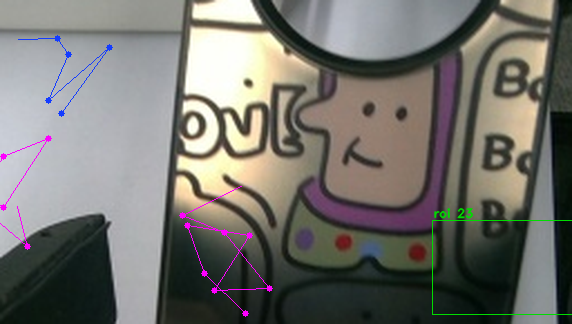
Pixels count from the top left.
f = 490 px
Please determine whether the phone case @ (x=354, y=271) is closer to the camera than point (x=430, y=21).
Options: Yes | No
Yes
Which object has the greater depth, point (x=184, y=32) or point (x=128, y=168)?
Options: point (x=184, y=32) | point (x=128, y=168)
point (x=128, y=168)
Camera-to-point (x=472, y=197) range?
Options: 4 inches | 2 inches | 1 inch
4 inches
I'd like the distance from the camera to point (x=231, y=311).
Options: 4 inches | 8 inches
4 inches
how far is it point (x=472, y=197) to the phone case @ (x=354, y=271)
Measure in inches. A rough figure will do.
1 inch.
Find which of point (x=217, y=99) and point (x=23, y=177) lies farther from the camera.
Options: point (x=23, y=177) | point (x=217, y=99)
point (x=23, y=177)
